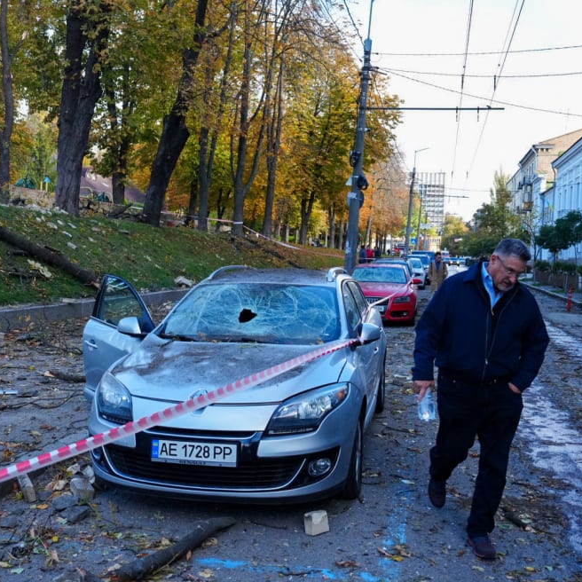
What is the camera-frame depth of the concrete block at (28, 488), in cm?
478.9
